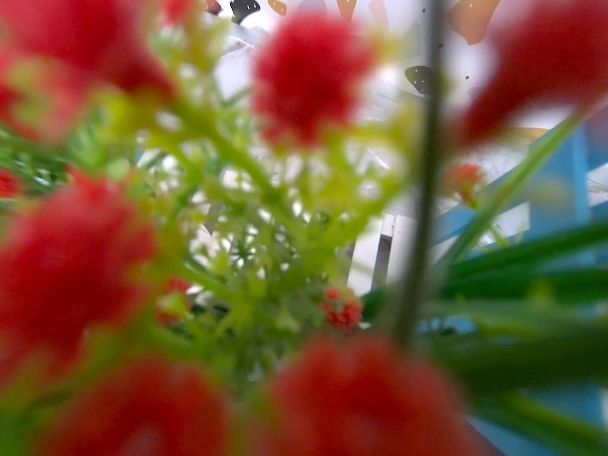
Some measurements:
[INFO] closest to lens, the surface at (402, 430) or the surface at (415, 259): the surface at (402, 430)
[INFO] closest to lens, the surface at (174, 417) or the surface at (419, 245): the surface at (174, 417)
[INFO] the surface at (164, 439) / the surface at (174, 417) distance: 4 mm
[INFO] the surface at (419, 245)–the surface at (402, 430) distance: 50 mm
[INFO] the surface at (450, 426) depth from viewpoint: 55 mm
